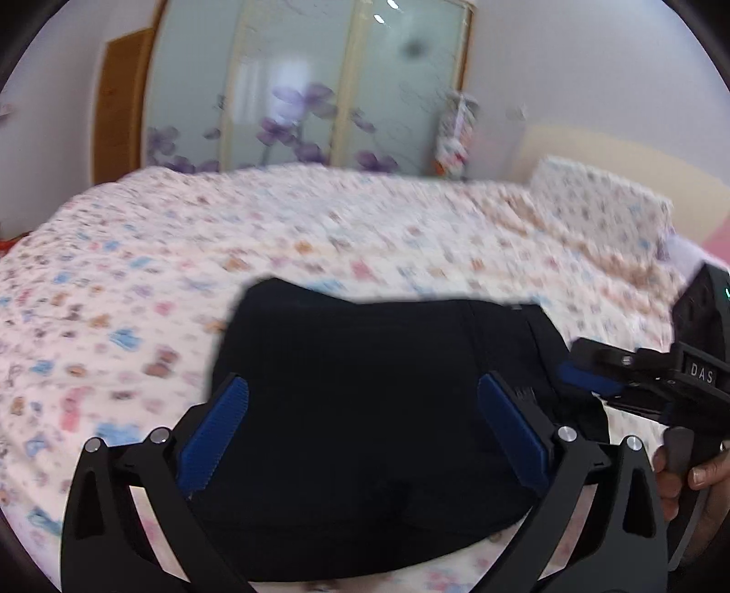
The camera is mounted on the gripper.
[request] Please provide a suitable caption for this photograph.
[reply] Gripper jaws are positioned before a black cloth item in a bedroom.
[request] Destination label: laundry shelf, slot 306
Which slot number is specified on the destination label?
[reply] The destination label specifies slot 306.
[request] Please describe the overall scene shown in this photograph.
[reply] A black fabric item lies spread on a bed covered with a light, multicoloured patterned sheet. Gripper jaws with blue pads are visible in the foreground, and a hand holds another dark device at the right. Frosted panels decorated with purple flowers stand in the background.
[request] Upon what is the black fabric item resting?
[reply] On the patterned bed.
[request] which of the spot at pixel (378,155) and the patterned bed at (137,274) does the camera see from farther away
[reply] the spot at pixel (378,155)
